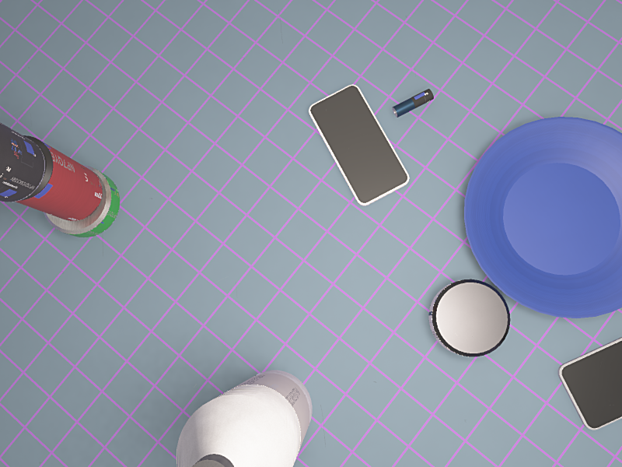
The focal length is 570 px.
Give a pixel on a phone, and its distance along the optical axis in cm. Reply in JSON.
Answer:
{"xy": [358, 145], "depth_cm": 68.8}

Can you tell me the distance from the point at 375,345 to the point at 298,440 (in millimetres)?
201

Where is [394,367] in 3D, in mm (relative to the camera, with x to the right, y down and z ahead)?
(96, 155, 652)

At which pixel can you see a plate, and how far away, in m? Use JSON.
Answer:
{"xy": [551, 216], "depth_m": 0.663}

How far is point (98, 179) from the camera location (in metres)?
0.665

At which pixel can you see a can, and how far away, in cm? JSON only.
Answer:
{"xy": [469, 317], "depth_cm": 62.1}

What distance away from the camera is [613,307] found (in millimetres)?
623

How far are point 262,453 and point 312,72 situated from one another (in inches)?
18.90

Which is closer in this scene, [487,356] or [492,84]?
[487,356]

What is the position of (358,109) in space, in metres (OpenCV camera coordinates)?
(0.059, -0.152, 0.695)

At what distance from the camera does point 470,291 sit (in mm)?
626

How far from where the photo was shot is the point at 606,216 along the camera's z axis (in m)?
0.659

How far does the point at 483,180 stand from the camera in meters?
0.661

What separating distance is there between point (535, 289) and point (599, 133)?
198mm

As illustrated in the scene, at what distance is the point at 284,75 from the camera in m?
0.717

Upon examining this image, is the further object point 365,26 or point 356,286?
point 365,26

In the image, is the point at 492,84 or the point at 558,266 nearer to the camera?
the point at 558,266

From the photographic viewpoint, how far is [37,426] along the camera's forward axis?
0.669 metres

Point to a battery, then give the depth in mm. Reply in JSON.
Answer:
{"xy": [413, 103], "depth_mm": 685}

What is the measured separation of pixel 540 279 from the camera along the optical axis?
64.9 centimetres

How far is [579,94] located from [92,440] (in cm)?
71.3
